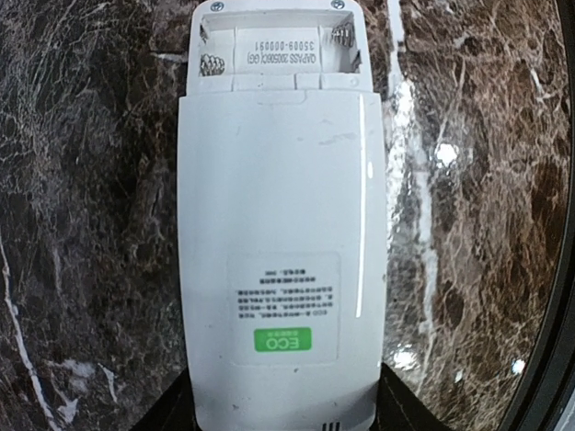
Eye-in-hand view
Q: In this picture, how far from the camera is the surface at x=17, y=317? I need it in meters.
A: 0.096
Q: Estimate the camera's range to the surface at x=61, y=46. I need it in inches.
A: 3.6
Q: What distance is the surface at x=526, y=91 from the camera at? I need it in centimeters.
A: 10.1
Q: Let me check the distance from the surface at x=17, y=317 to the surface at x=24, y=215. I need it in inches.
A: 1.8
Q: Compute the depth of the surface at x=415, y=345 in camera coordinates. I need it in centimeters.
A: 10.3
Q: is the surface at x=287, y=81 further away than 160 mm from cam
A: no
